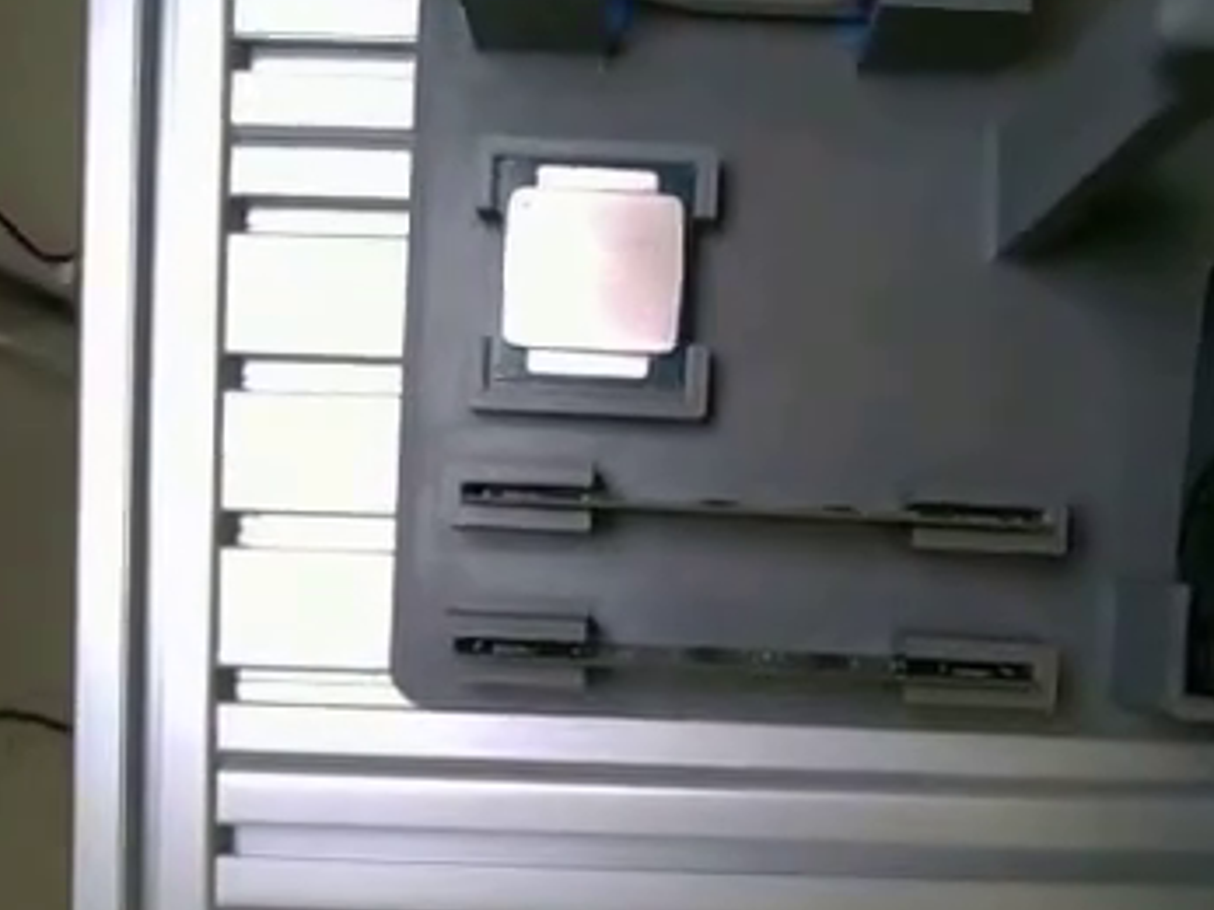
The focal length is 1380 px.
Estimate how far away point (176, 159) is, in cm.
34.7
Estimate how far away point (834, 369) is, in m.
0.337
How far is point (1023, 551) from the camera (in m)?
0.319
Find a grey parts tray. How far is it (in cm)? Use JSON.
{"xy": [893, 369], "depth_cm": 33.7}
